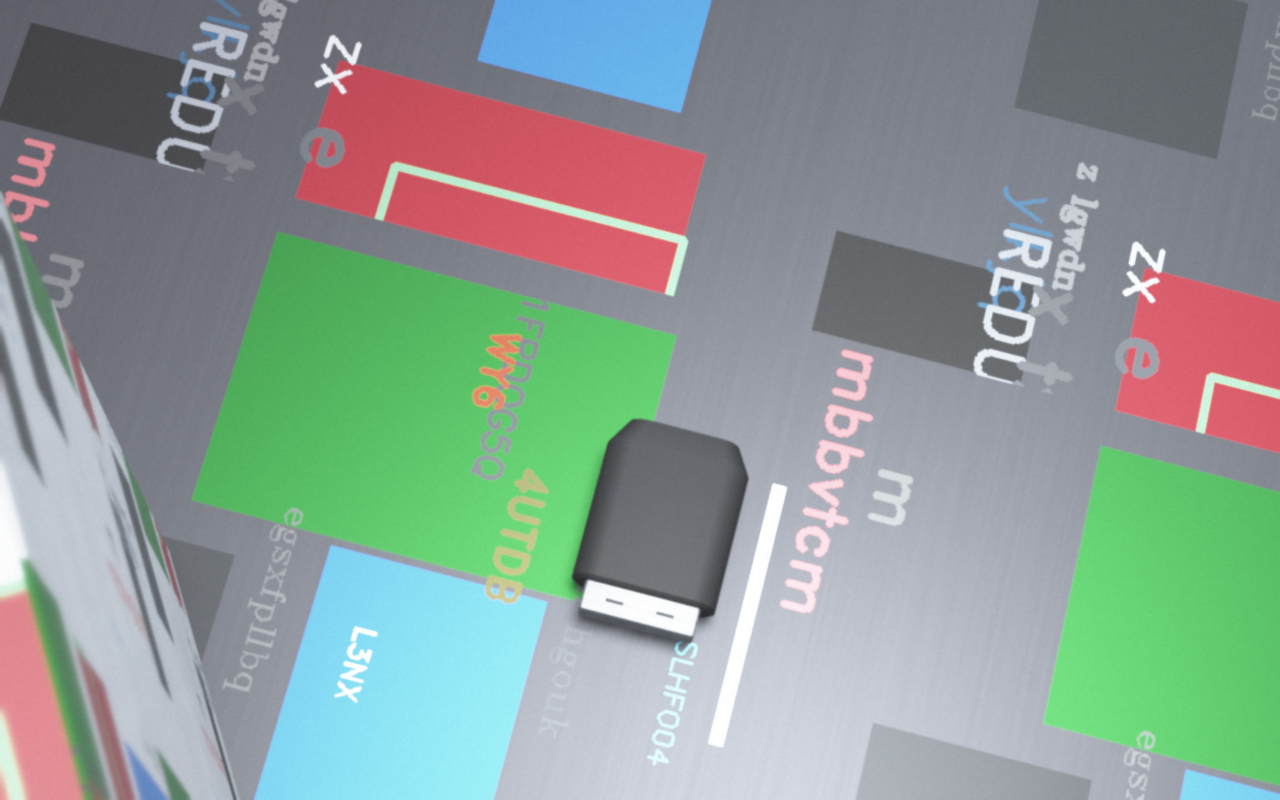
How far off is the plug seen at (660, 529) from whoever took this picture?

55.4 cm

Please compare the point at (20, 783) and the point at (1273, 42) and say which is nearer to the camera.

the point at (20, 783)

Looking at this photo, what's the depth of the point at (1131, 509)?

57.5 cm

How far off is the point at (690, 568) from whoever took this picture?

55.2 cm

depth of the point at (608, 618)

55.4 cm

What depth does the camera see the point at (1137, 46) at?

60.9 cm

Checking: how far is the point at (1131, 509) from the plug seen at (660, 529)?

10.6 cm

